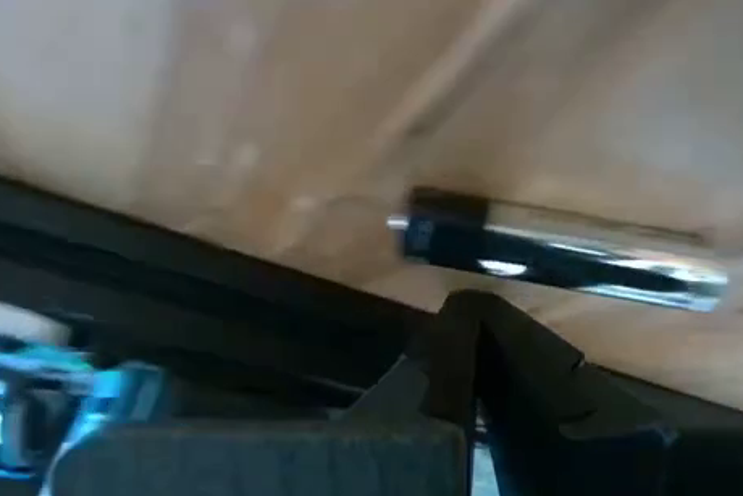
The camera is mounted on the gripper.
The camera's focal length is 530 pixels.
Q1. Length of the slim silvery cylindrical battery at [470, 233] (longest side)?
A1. About 2.0 inches

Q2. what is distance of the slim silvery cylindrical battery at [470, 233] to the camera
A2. About 2.9 inches

